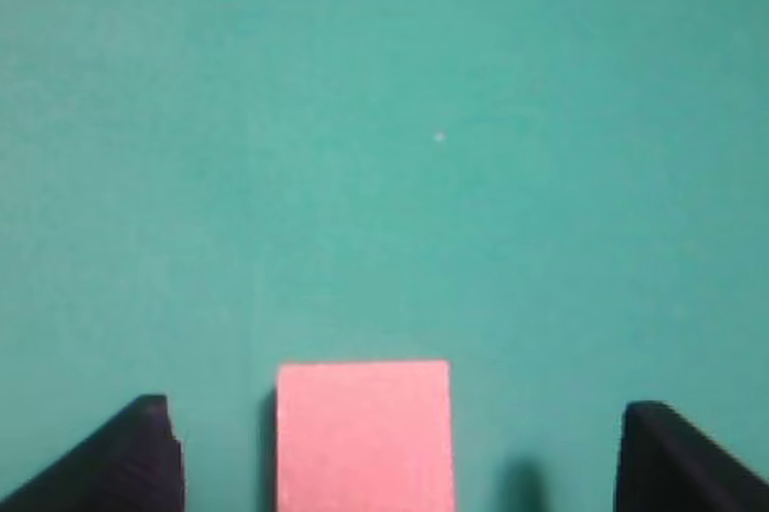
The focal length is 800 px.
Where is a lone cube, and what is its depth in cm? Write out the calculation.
Pixel: (365, 453)
Opposite edges: (274, 458), (453, 454)
Span in the image = sqrt((453 - 274)^2 + (458 - 454)^2) = 179 px
Actual span: about 3.2 cm
Distance = focal length * actual span / span in the image = 800 * 3.2 / 179 = 14.3 cm
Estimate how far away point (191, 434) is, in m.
0.174
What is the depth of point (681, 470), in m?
0.096
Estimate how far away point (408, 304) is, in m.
0.182
